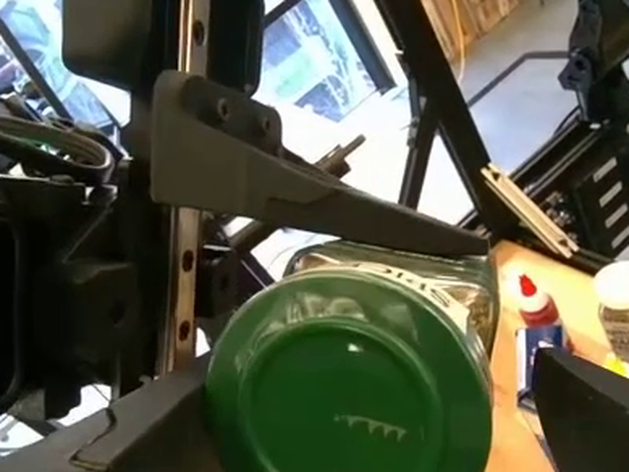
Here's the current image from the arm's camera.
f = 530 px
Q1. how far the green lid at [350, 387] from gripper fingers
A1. roughly 1.3 inches

